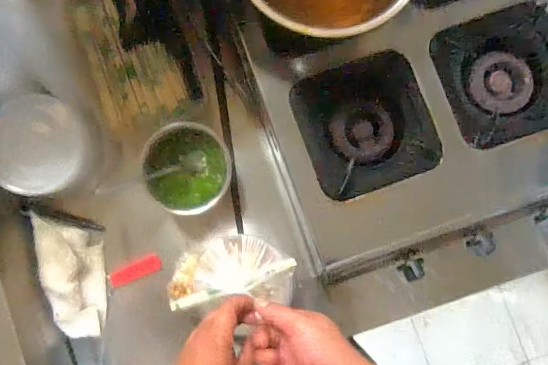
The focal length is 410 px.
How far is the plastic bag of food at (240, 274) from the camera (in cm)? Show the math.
Endpoints: (173, 275), (296, 264)
Physical size ≈ 17.8 cm
Size in pixels = √((296 − 173)² + (275 − 264)²) = 123 px
Distance = focal length × physical size / size in pixels = 410 × 17.8 / 123 = 59.3 cm
